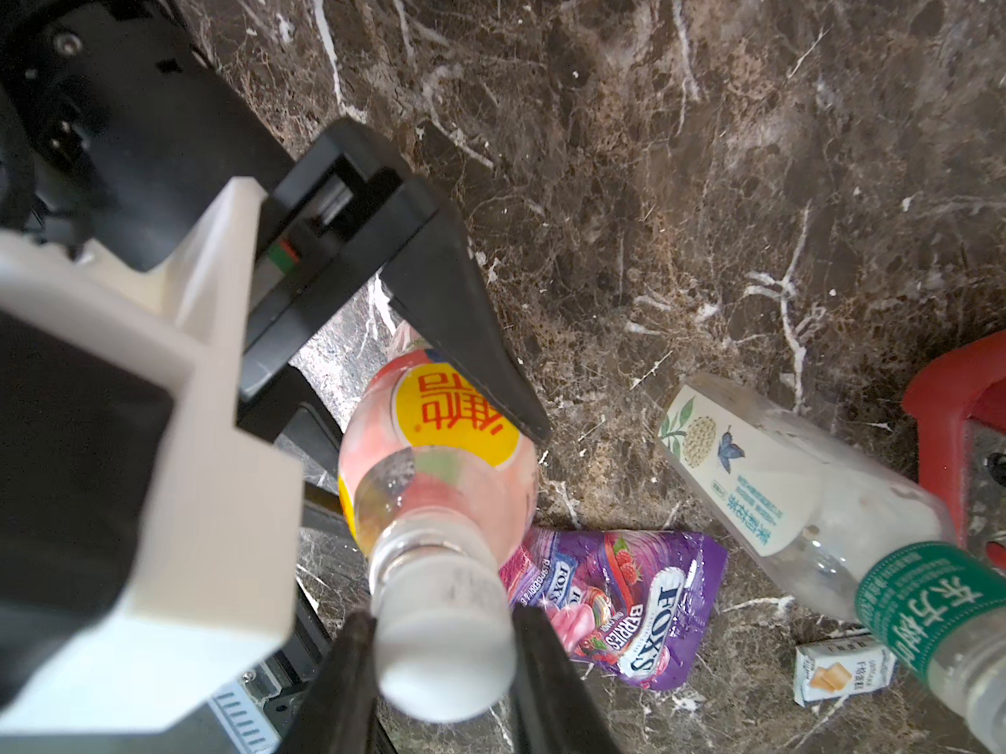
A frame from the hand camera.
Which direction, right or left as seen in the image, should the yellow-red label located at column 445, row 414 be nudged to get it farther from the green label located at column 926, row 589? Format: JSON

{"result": "left"}

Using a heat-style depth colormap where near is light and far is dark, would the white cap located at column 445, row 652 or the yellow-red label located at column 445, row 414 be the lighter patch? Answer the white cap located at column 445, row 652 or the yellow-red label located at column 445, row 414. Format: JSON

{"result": "the white cap"}

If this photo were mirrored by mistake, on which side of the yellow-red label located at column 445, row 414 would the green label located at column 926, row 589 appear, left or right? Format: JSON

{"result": "left"}

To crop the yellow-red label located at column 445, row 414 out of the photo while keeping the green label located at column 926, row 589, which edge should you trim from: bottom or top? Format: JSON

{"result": "top"}

